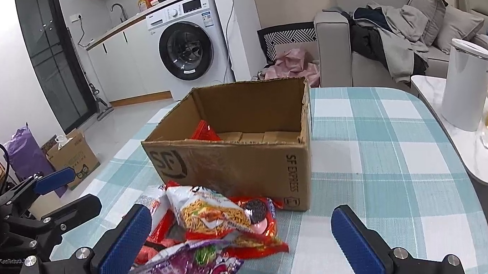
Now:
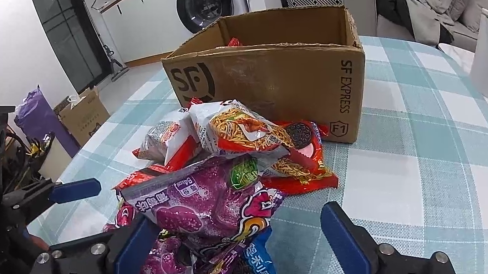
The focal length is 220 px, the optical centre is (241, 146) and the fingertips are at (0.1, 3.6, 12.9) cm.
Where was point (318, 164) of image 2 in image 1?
[269, 236]
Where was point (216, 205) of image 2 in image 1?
out of view
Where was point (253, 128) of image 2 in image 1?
[213, 218]
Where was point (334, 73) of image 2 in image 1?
[281, 164]
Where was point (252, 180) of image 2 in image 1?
[211, 258]
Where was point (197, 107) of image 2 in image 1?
[172, 190]
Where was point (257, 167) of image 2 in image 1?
[215, 248]
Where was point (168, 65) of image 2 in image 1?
[147, 148]
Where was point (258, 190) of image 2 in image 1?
[218, 263]
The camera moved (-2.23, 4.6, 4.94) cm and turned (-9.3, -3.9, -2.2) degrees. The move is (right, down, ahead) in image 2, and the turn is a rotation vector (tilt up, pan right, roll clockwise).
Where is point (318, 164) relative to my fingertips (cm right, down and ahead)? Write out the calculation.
Match in image 1: (269, 236)
Lens distortion: small
Corrected for the turn = (269, 236) rotated by (9.3, 3.9, 2.2) degrees = (280, 198)
Parallax in x = 280 - 318 = -38 px
Pixels from centre = 280 - 241 = 39 px
Depth = (focal length · move right - pixels from centre · move ahead) / parallax = (220 · (-2.23) - 39 · 4.94) / (-38) = (-490.6 - 192.66) / (-38) = -683.26 / (-38) = 18.0 cm
Right of the camera ≈ 6.6 cm
Down from the camera ≈ 1.5 cm
From the fingertips = (right, down, depth) - fingertips = (6.6, 1.5, 18.0) - (0.1, 3.6, 12.9) = (6.5, -2.1, 5.1) cm
Is that point where the fingertips would close? no
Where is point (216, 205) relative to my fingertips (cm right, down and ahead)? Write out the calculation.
Match in image 1: out of view, so can't triangulate
Depth ≈ 11.3 cm
Right of the camera ≈ -1.3 cm
Down from the camera ≈ 3.2 cm
From the fingertips = (right, down, depth) - fingertips = (-1.3, 3.2, 11.3) - (0.1, 3.6, 12.9) = (-1.4, -0.4, -1.6) cm
Is that point where the fingertips would close? yes
